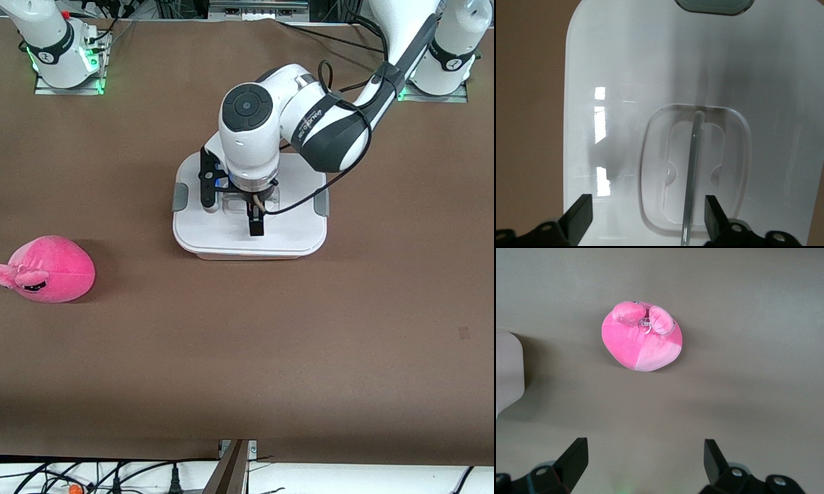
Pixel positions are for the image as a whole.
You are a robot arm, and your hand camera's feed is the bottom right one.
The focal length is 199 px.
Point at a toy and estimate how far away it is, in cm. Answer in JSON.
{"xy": [642, 343], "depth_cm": 37.4}
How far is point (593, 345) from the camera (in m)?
0.530
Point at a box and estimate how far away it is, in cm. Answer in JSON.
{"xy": [506, 371], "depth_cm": 45.8}
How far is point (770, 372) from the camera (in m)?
0.544
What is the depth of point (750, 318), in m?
0.511
